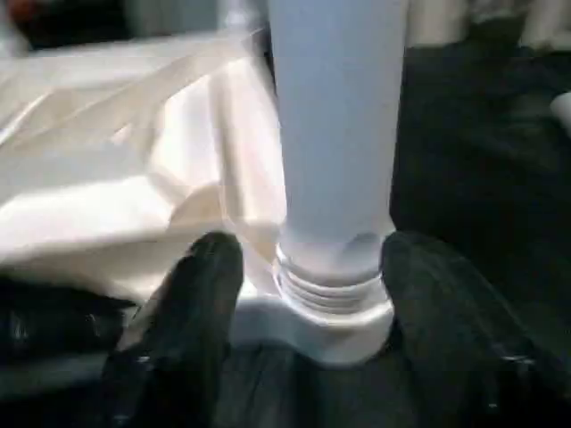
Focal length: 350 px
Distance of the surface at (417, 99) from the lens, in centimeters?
Approx. 35.0 cm.
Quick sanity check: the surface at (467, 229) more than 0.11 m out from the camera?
Yes.
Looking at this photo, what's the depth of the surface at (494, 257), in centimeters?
Approx. 18.1 cm.
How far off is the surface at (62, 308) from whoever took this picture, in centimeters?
Approx. 17.1 cm.
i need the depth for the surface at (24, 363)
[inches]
Approx. 5.8 in.
